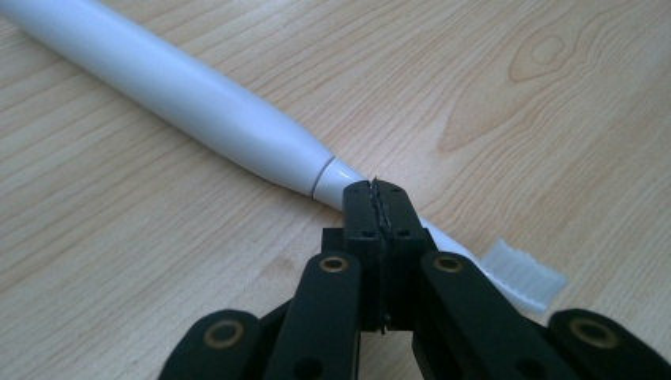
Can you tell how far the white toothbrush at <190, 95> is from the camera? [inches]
Maybe 4.6 in.
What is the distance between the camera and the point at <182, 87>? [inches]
Approximately 4.6 in.
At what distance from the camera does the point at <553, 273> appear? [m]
It's 0.109 m away.
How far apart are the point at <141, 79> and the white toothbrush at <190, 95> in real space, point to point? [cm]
roughly 2.0 cm
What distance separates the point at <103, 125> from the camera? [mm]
Close to 130 mm.
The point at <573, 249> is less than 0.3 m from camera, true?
Yes
